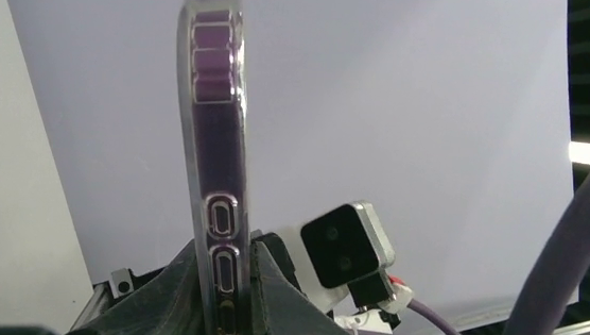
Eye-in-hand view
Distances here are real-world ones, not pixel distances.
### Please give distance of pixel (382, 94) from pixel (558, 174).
~40.2 centimetres.

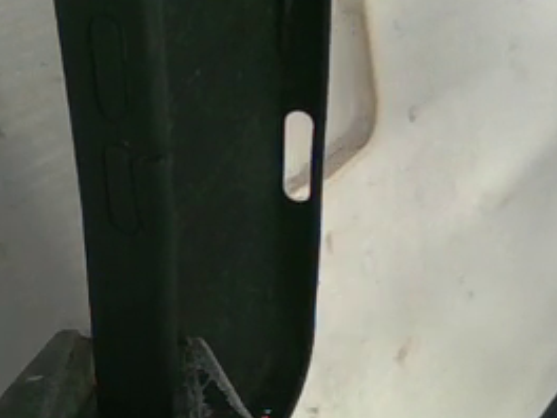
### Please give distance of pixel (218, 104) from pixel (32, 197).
~6.1 centimetres.

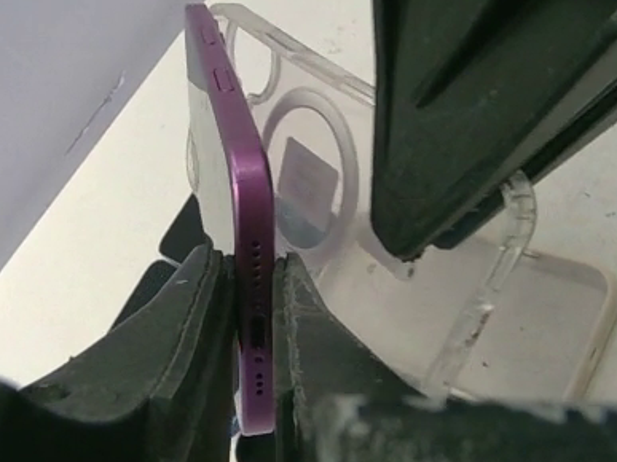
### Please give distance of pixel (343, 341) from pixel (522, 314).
~23.5 centimetres.

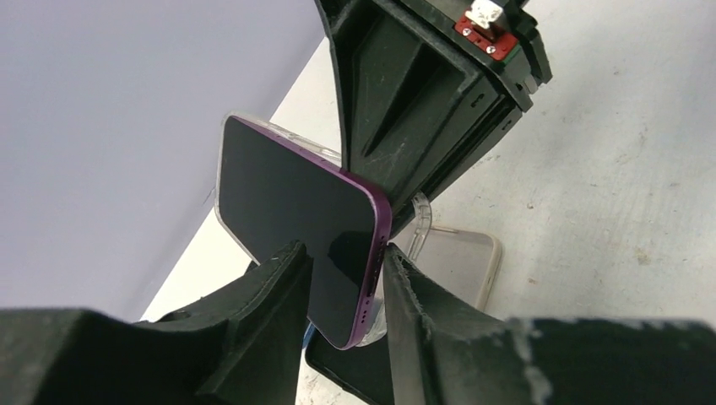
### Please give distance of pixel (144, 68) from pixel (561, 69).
~57.5 centimetres.

